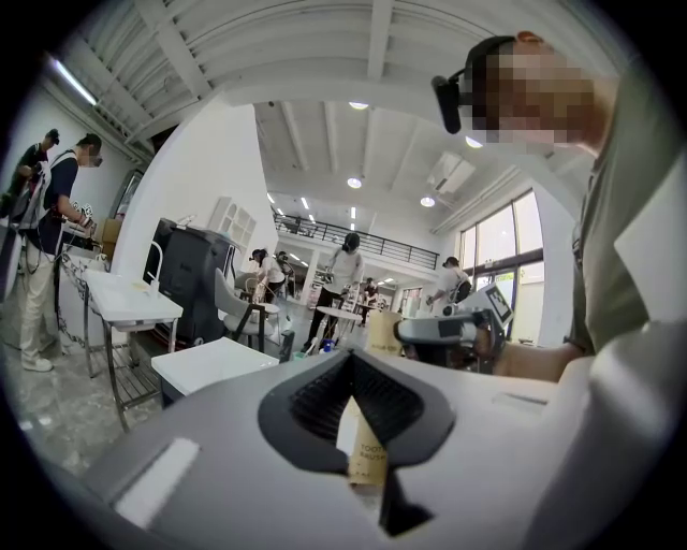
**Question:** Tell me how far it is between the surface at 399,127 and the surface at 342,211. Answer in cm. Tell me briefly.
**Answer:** Straight-line distance, the surface at 399,127 to the surface at 342,211: 380.1 cm.

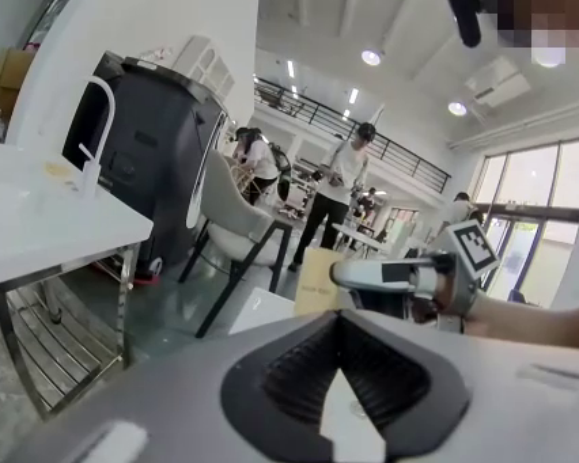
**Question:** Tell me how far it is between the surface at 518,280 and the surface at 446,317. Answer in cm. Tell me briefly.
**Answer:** Straight-line distance, the surface at 518,280 to the surface at 446,317: 504.5 cm.

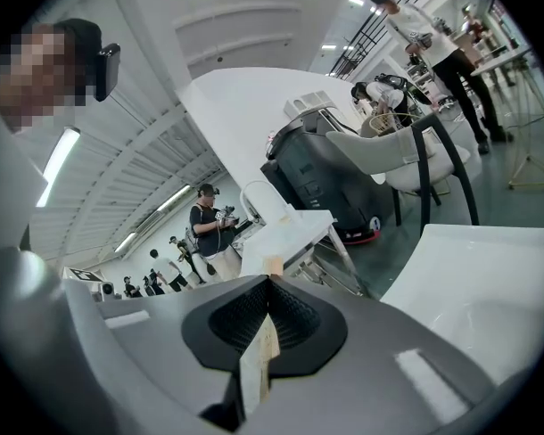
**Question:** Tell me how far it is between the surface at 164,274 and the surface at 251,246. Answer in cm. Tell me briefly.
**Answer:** Straight-line distance, the surface at 164,274 to the surface at 251,246: 323.4 cm.

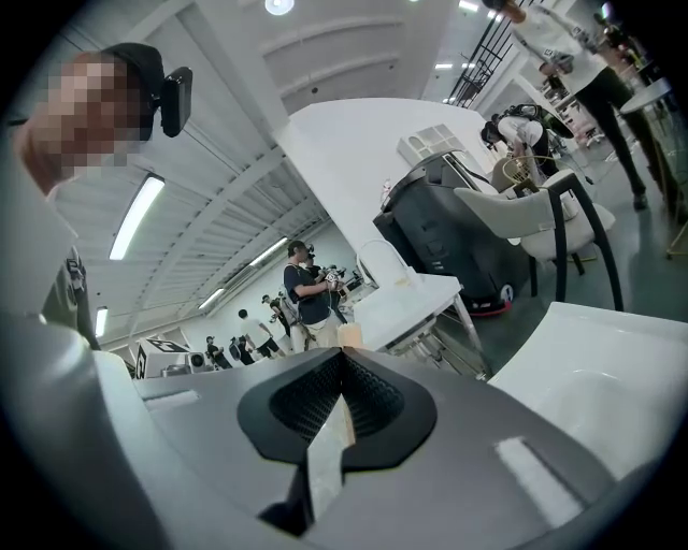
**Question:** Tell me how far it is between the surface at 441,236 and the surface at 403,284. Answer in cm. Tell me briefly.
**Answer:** Straight-line distance, the surface at 441,236 to the surface at 403,284: 37.5 cm.

